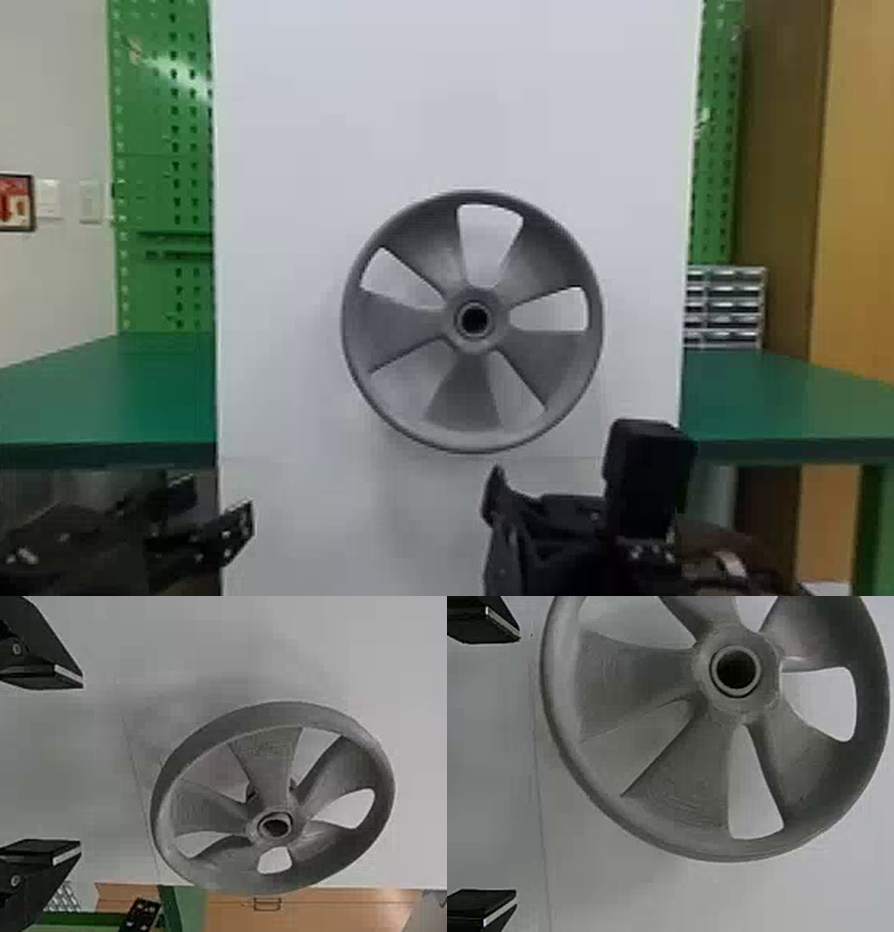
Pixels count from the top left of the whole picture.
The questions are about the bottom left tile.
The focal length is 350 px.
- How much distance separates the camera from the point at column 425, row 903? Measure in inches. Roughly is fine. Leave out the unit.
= 74
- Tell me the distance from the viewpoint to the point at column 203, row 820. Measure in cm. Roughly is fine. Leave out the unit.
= 41
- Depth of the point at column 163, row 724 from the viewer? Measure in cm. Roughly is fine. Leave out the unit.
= 46
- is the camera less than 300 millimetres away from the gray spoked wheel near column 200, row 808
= no
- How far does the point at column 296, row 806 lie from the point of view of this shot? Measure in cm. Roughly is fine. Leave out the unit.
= 39
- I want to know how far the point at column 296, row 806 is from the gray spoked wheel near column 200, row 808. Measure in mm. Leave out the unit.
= 111
